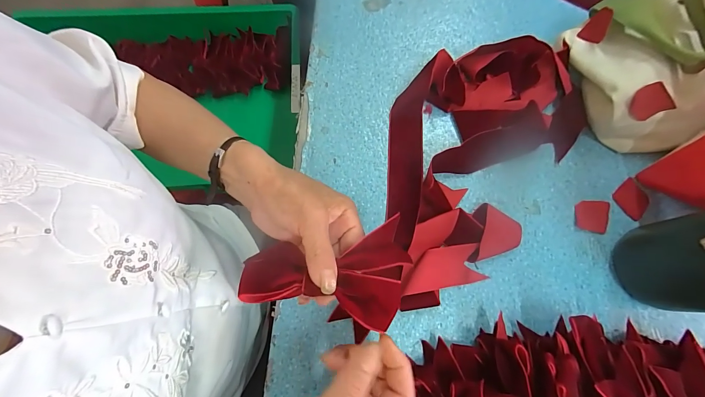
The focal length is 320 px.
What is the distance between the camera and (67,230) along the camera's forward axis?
180 mm

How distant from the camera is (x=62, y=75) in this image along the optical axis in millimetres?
216

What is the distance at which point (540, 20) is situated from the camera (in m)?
0.420

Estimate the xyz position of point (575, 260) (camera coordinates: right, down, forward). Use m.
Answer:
(0.228, 0.064, 0.326)

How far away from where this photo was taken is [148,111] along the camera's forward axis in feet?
0.961

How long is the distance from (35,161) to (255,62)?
55.2cm

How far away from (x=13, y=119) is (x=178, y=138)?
0.122 metres

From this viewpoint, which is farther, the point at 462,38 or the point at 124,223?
the point at 462,38

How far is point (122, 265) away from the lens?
0.660ft

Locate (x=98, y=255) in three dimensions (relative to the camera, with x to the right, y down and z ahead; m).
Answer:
(-0.153, 0.034, 0.191)

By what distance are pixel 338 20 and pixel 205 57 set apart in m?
0.371

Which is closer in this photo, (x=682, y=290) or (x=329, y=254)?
(x=329, y=254)

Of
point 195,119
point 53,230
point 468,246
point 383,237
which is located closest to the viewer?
point 53,230

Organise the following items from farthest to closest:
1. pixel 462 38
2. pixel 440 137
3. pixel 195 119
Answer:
pixel 462 38 > pixel 440 137 > pixel 195 119

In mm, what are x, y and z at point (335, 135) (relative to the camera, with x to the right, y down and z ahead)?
(-19, -72, 362)

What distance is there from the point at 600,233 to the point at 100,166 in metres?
0.446

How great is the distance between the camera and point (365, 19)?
415mm

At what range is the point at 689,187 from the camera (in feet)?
0.993

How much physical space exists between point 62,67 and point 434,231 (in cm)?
31.7

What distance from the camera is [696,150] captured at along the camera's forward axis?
293 millimetres

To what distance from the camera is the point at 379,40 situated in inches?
15.96

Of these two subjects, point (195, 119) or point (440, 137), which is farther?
point (440, 137)

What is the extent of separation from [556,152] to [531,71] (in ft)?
0.333
